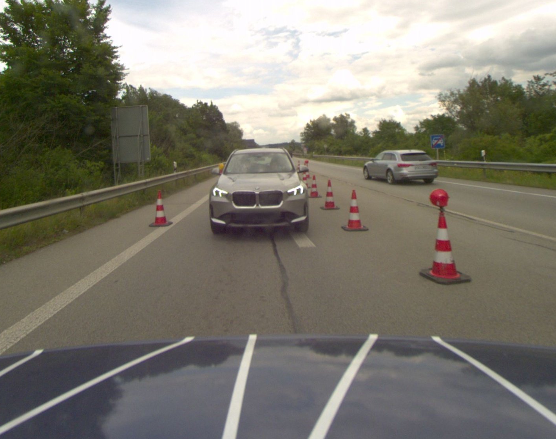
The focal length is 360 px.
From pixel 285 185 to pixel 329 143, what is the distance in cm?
7078

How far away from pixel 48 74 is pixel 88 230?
26.8 ft

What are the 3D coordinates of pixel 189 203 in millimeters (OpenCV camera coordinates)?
(-3054, -590, 12028)

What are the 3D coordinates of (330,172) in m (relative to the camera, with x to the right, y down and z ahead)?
(3.64, -3.48, 25.65)

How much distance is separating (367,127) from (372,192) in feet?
229

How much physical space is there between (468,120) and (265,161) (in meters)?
45.1

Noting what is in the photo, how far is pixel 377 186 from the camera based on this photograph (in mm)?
15592

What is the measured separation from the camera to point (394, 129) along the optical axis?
61154mm

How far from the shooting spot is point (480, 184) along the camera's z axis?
15.2 metres

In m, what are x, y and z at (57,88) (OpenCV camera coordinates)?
(-8.56, -5.00, 12.53)

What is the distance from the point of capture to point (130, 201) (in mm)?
10352

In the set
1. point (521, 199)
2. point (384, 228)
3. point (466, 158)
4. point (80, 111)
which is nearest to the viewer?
point (384, 228)

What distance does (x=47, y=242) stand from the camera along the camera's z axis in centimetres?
663

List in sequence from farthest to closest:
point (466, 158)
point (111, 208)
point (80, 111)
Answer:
point (466, 158), point (80, 111), point (111, 208)

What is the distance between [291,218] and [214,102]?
46968 millimetres

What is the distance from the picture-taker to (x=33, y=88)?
39.8ft

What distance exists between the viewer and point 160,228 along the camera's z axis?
25.2ft

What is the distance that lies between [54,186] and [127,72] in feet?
20.4

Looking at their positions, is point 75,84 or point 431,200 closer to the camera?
point 431,200

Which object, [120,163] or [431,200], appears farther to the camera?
[120,163]

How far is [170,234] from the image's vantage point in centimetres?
751

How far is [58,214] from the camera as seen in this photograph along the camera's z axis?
701cm

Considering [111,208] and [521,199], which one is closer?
[111,208]
